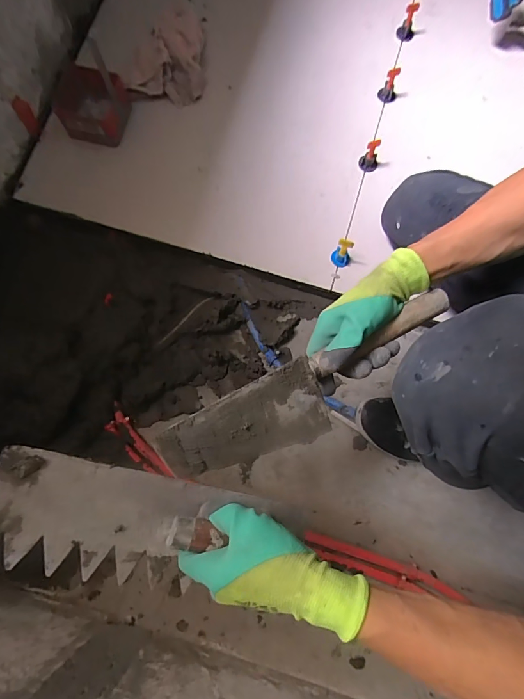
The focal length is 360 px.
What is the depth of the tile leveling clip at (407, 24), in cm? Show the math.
Opposite edges: (418, 2), (401, 42)
Actual size: about 8.4 cm
Size in the image = sqrt((418 - 401)^2 + (42 - 2)^2) = 43 px
Distance from the camera = focal length * actual size / size in the image = 360 * 8.4 / 43 = 70.3 cm
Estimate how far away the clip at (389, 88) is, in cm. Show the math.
Opposite edges: (399, 68), (382, 103)
Actual size: about 7.3 cm
Size in the image = sqrt((399 - 382)^2 + (103 - 68)^2) = 39 px
Distance from the camera = focal length * actual size / size in the image = 360 * 7.3 / 39 = 67.4 cm
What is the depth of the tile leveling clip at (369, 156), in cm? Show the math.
Opposite edges: (372, 140), (368, 172)
Actual size: about 5.9 cm
Size in the image = sqrt((372 - 368)^2 + (172 - 140)^2) = 32 px
Distance from the camera = focal length * actual size / size in the image = 360 * 5.9 / 32 = 66.4 cm
